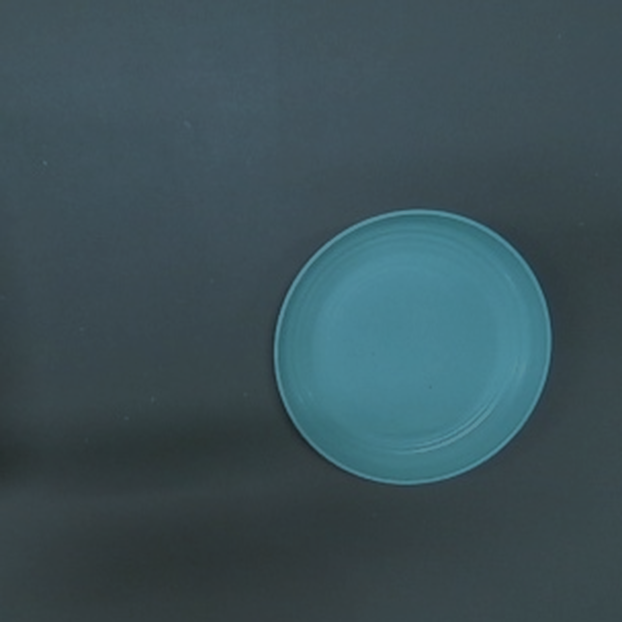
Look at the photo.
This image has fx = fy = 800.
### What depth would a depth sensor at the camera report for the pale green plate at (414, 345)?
58.5cm

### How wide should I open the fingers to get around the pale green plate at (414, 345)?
19.9cm

